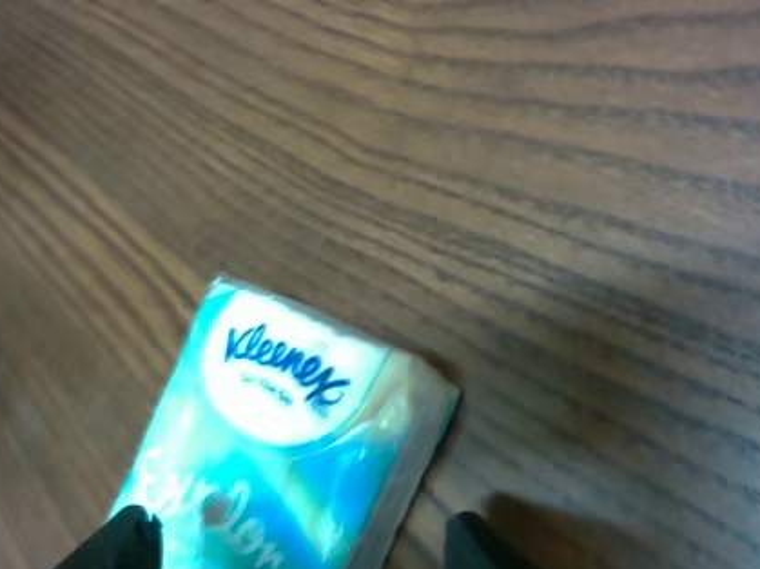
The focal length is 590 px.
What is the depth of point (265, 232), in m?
0.155
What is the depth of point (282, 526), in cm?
10.2
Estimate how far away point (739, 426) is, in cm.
9.8
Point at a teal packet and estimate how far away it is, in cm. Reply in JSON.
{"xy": [303, 415], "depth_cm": 10.6}
